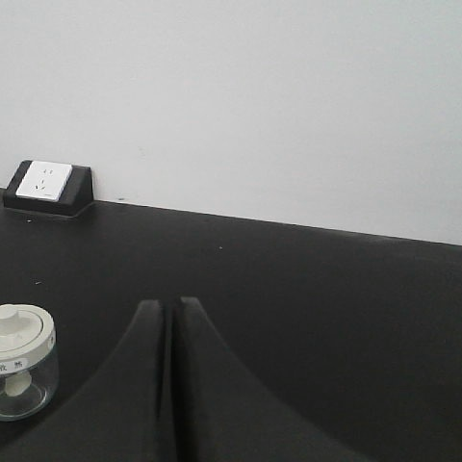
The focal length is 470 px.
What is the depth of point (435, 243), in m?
0.777
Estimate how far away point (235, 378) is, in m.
0.083
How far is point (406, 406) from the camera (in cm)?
45.6
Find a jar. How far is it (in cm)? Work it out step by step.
Pixel: (9, 342)
Endpoints: (3, 305), (19, 418)
Size in the image = sqrt((19 - 3)^2 + (418 - 305)^2) = 114 px
Actual size: about 10.3 cm
Depth = focal length * actual size / size in the image = 470 * 10.3 / 114 = 42.5 cm
